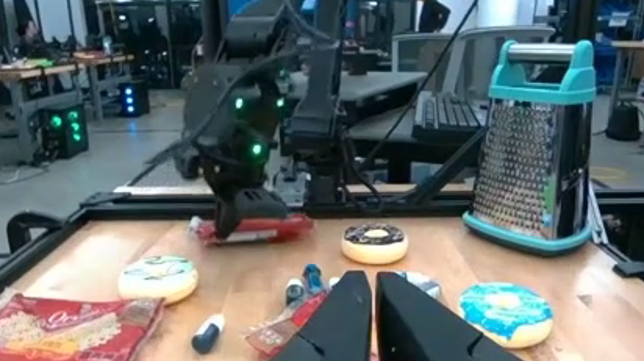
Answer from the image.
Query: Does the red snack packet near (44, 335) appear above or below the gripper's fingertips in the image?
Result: The red snack packet near (44, 335) appears below the gripper's fingertips in the image.
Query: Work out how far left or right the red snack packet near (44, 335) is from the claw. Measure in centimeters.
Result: Roughly 25.9 cm left.
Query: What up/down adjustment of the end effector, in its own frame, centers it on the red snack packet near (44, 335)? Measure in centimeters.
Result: It's 21.2 cm down in the gripper's frame.
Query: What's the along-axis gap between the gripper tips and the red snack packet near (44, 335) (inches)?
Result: 11.2 in in the pointing direction.
